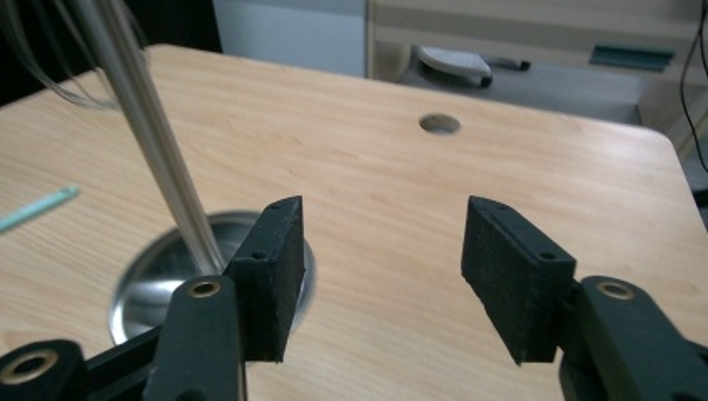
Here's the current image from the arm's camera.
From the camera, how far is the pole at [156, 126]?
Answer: 0.183 m.
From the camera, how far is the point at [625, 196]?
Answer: 0.336 m.
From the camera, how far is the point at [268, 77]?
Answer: 0.548 m.
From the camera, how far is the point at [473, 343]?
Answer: 0.233 m.
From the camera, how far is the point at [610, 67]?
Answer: 1.181 m.
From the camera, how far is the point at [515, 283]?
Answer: 0.075 m.
